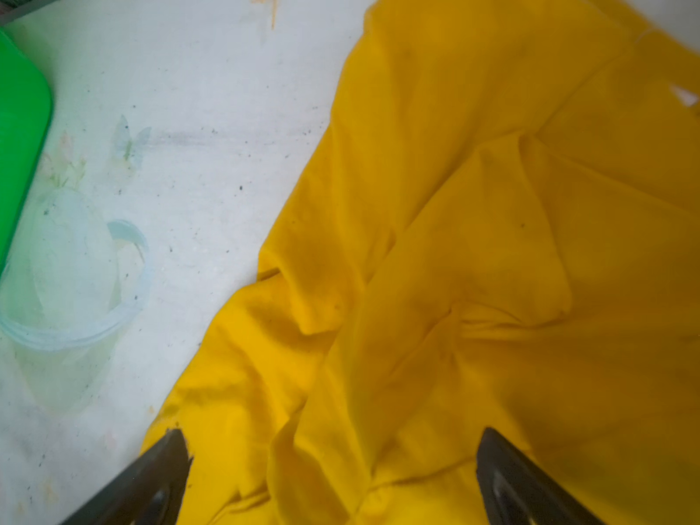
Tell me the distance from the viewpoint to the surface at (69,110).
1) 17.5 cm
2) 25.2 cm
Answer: 2
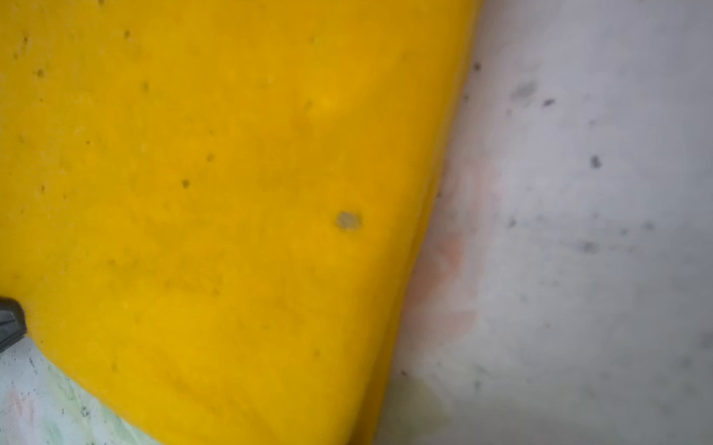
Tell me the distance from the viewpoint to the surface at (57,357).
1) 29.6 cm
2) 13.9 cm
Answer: 2
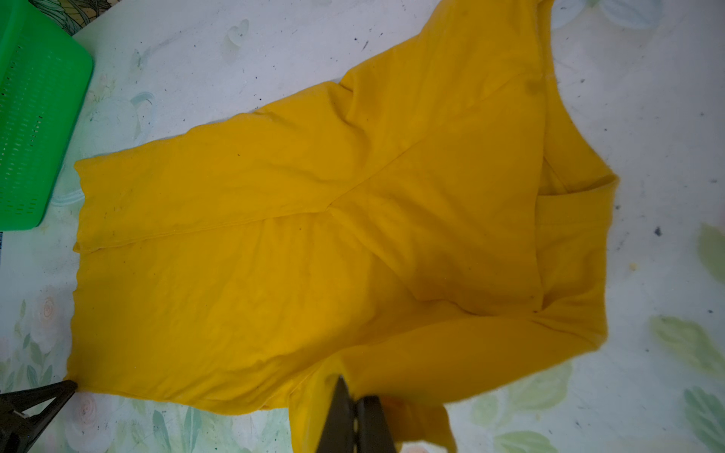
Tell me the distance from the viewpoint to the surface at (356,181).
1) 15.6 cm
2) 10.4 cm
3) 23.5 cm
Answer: 3
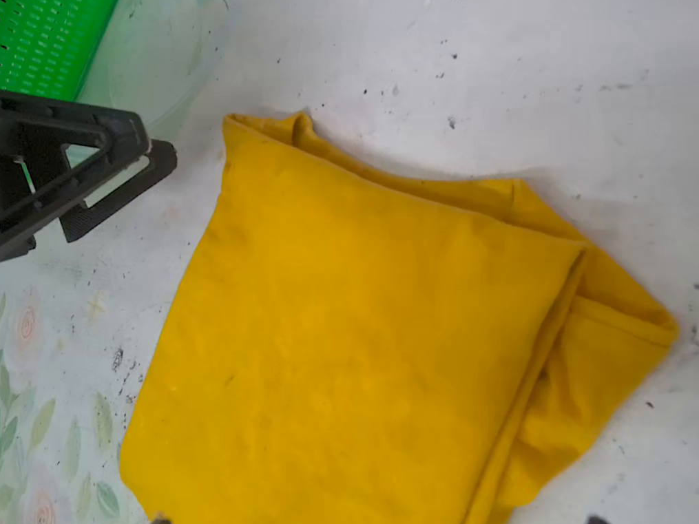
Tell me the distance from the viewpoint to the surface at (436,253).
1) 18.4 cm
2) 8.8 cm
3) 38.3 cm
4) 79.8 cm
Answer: 1
